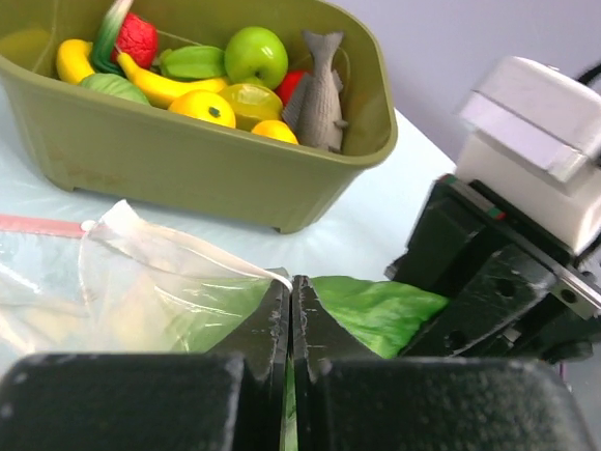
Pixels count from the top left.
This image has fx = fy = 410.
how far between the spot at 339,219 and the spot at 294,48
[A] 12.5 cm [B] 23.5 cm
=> B
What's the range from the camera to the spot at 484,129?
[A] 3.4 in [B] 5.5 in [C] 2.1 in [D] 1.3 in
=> B
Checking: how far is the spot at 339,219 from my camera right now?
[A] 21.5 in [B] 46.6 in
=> A
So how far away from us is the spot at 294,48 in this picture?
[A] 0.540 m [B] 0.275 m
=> A
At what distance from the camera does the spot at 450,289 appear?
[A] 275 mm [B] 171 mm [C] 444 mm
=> B
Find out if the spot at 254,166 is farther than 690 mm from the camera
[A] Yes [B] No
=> B
